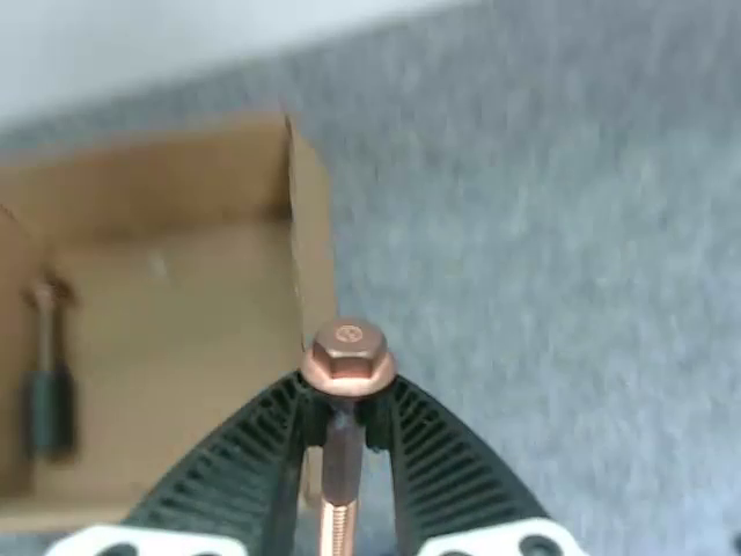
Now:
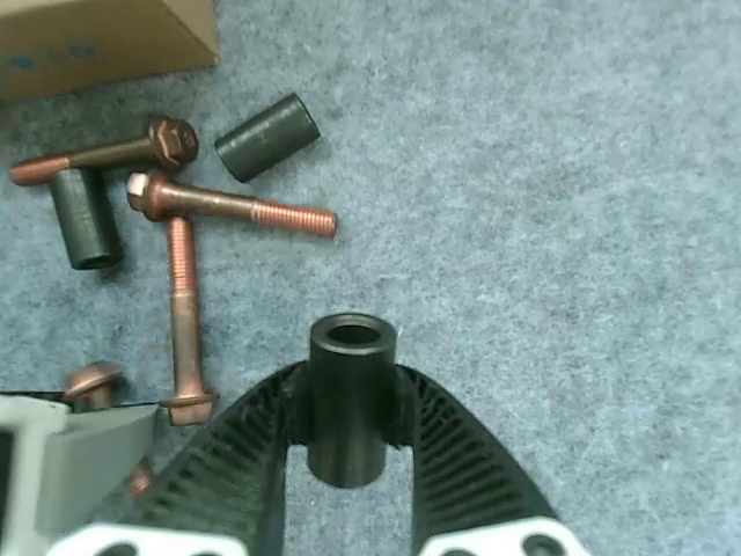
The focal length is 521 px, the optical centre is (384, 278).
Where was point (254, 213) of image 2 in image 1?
out of view
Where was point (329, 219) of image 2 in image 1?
out of view
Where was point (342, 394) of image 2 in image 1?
moved
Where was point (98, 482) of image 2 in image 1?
out of view
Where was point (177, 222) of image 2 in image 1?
out of view
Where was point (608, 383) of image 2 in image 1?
out of view
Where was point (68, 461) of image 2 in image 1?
out of view
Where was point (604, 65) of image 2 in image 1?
[715, 523]
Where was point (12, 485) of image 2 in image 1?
out of view
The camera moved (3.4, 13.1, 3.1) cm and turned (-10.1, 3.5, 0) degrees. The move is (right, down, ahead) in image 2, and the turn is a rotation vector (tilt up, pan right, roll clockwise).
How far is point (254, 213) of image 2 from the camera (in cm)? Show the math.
Match in image 1: out of view, so can't triangulate
Depth ~ 18.8 cm
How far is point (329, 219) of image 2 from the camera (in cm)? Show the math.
Match in image 1: out of view, so can't triangulate
Depth ~ 18.6 cm
